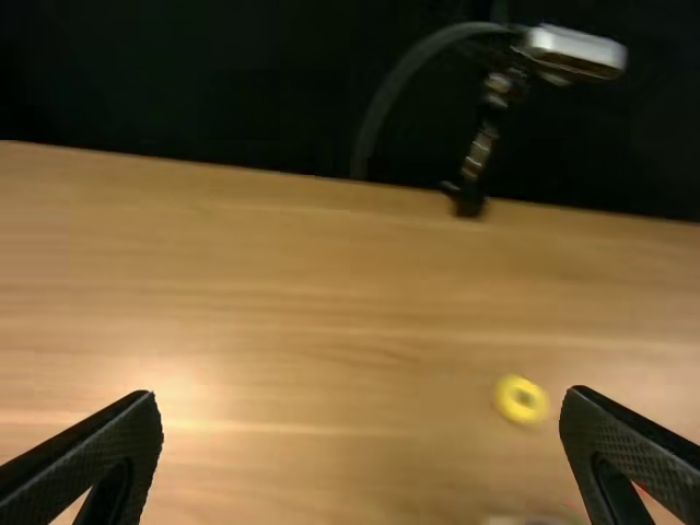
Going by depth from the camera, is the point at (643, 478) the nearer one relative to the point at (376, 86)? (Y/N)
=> Y.
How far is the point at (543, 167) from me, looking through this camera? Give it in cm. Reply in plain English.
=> Close to 75.1cm.
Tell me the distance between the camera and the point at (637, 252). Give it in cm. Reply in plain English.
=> Roughly 63.6cm from the viewpoint.
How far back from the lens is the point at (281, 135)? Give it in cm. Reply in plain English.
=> The point at (281, 135) sits about 69.1cm away.
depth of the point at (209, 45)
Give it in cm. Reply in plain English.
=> Depth: 57.4cm.
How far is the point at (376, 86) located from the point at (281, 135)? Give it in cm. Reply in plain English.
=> 17.3cm or so.
